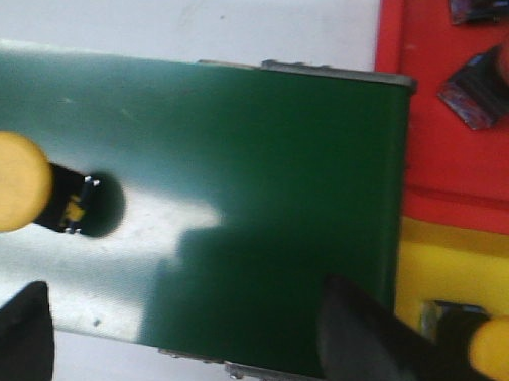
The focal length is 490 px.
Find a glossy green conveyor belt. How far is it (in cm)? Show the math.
Pixel: (259, 176)
Edges: (110, 336), (139, 60)
Size in pixels = √((139 - 110)² + (336 - 60)²) = 278 px
Physical size ≈ 14.1 cm
Depth = focal length × physical size / size in pixels = 490 × 14.1 / 278 = 24.9 cm
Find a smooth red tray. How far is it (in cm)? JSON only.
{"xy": [456, 162], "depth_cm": 30.9}
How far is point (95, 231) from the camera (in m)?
0.251
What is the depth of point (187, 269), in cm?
24.6
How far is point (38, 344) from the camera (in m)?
0.101
